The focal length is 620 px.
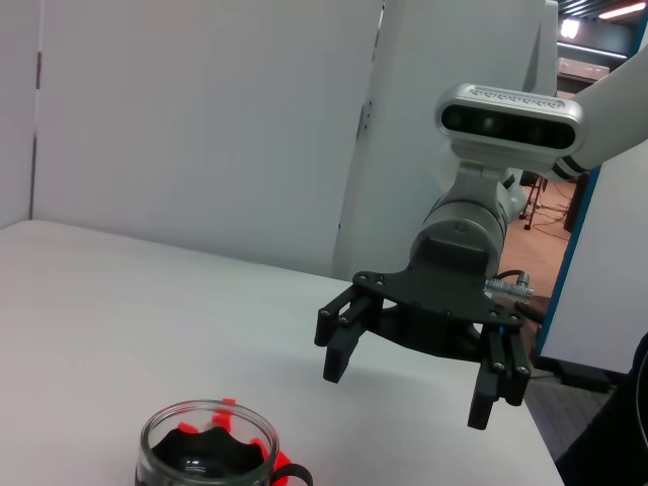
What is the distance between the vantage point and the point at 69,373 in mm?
473

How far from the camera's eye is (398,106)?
2.560ft

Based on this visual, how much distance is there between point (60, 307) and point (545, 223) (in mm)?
5106

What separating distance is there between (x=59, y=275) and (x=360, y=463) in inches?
15.38

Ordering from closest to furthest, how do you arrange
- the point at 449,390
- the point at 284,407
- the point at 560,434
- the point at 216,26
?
1. the point at 284,407
2. the point at 449,390
3. the point at 216,26
4. the point at 560,434

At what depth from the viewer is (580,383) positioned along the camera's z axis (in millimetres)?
2506

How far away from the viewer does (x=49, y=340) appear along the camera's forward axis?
51.6cm

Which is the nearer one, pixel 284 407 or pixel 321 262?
pixel 284 407

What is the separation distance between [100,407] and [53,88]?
48.7 cm

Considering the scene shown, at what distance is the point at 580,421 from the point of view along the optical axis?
217.0 cm

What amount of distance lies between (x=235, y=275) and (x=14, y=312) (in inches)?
10.15

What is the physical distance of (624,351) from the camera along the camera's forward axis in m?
2.568

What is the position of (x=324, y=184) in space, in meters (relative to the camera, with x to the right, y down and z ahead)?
(0.009, -0.081, 0.796)

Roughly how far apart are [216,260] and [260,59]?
0.256 m

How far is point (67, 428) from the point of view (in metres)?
0.409

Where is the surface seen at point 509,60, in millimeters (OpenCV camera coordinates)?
(238, -232, 771)

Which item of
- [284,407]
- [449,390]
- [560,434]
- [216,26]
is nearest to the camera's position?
[284,407]

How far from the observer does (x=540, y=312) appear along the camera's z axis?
2.919 meters

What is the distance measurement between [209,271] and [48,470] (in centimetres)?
38.8

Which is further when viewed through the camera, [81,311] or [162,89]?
[162,89]

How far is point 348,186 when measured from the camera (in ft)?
2.643

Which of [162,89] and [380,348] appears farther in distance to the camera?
[162,89]

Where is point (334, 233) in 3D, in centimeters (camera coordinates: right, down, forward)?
(2.2, -1.8, 81.3)
